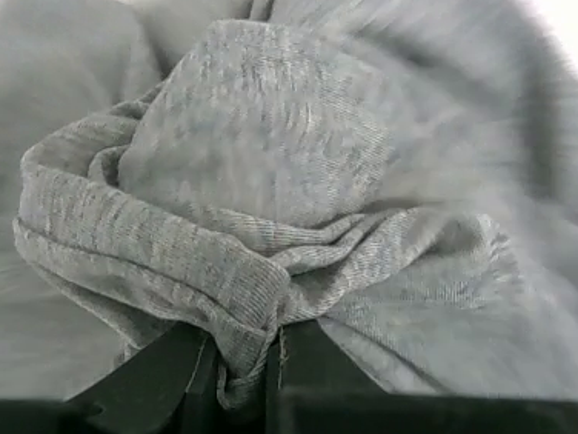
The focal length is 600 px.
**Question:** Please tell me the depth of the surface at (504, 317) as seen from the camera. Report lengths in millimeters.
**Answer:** 196 mm.

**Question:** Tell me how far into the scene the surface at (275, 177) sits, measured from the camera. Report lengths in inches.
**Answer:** 5.6 in.

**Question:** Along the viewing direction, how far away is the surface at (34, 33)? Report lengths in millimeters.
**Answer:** 227 mm.

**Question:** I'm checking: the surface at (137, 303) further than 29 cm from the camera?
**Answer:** No.

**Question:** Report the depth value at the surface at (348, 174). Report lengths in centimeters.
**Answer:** 14.9 cm.

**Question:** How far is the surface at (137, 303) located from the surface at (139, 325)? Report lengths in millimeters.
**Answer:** 10 mm.

